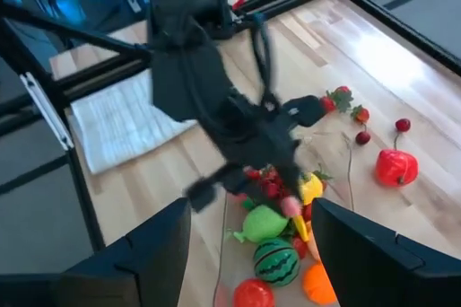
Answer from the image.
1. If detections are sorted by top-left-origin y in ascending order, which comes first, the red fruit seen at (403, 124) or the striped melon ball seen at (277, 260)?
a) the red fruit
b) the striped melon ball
a) the red fruit
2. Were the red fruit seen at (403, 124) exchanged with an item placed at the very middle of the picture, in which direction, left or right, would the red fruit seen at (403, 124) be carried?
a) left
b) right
a) left
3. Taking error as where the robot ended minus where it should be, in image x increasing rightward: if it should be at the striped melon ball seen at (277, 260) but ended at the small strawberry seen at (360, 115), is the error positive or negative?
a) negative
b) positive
b) positive
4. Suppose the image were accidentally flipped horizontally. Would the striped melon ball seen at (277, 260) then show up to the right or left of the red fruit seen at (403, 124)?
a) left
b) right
b) right
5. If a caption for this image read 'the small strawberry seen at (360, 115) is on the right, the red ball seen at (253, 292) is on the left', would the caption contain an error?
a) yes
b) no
b) no
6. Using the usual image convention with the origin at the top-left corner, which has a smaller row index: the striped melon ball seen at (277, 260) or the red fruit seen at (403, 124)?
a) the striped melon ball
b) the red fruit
b) the red fruit
